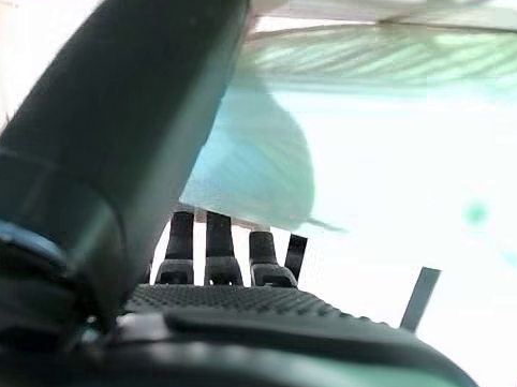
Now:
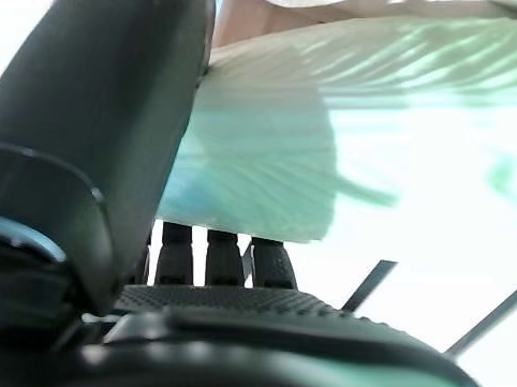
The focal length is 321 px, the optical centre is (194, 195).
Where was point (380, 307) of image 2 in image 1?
[438, 334]
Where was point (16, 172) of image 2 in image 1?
on the gripper
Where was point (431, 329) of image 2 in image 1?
[506, 352]
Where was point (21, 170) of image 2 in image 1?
on the gripper
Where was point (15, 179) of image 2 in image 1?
on the gripper
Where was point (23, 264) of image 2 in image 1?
on the gripper
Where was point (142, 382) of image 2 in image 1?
on the gripper
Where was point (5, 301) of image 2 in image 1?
on the gripper
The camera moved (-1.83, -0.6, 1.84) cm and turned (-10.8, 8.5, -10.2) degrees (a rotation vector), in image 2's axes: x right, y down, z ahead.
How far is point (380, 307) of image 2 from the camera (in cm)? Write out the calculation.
Same point in image 1: (438, 334)
Lens distortion: small
Without the rotation = (438, 334) rotated by (10.8, -8.5, 10.2) degrees = (339, 289)
Shift in x = 339 − 380 = -41 px
Pixels from centre = 339 − 194 = 145 px
Depth = (focal length × move right − pixels from centre × move ahead) / shift = (321 × (-1.83) − 145 × 1.84) / (-41) = (-587.43 − 266.8) / (-41) = -854.23 / (-41) = 20.8 cm
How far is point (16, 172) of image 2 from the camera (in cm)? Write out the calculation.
Same point in image 1: it moves with the camera, so can't triangulate
Estimated depth ≈ 5.2 cm
